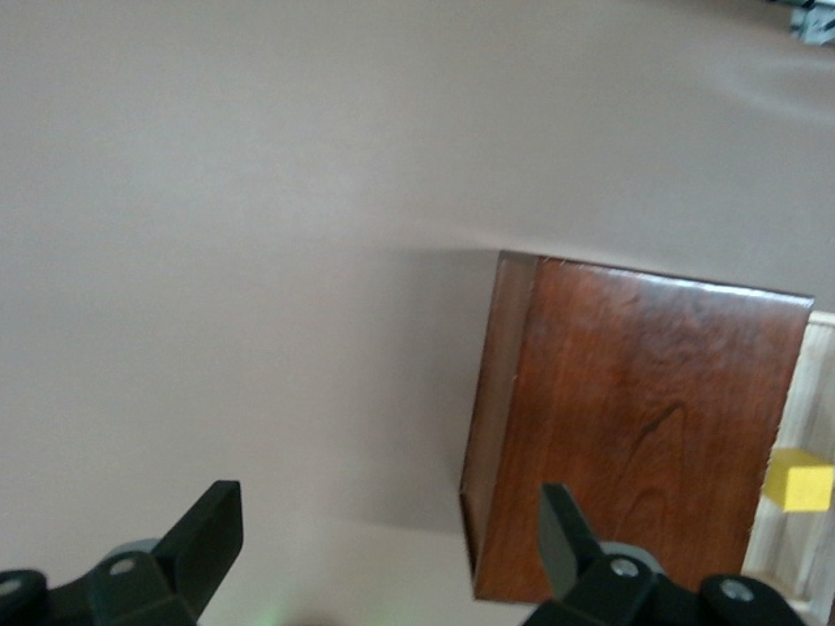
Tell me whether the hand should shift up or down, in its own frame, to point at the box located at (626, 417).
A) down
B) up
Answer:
A
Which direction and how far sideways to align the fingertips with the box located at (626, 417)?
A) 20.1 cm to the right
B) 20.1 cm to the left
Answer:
A
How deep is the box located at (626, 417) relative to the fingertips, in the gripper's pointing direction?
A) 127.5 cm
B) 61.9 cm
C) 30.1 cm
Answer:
C
